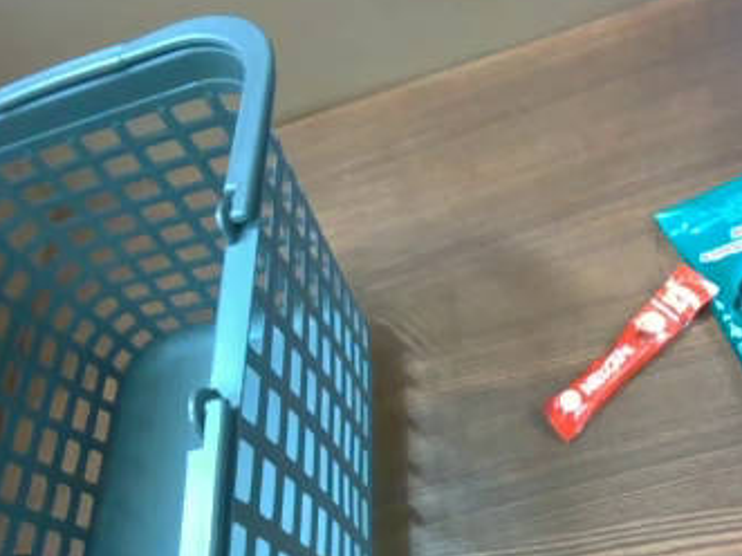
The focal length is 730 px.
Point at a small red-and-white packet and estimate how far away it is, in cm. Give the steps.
Pixel: (655, 326)
Endpoints: (554, 429), (702, 276)
Span in pixels = √((702 - 554)² + (429 - 276)²) = 213 px
Real span ≈ 15.5 cm
Distance from the camera = focal length · real span / span in pixels = 730 · 15.5 / 213 = 53.1 cm
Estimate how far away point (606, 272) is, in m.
0.572
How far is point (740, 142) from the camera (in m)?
0.590
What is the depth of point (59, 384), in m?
0.593
